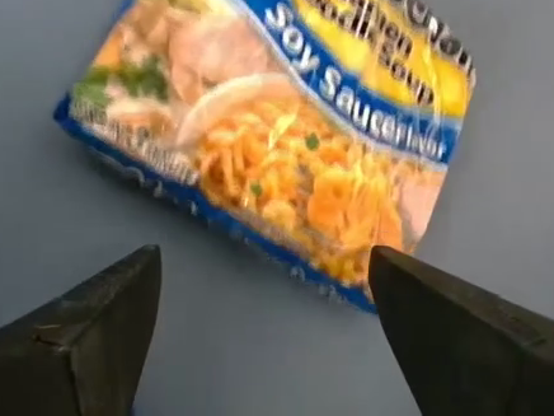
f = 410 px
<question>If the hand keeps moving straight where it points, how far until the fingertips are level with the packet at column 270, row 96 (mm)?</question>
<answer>~23 mm</answer>
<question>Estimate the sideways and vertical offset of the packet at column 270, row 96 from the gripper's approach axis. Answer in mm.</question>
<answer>1 mm to the right / 41 mm up</answer>
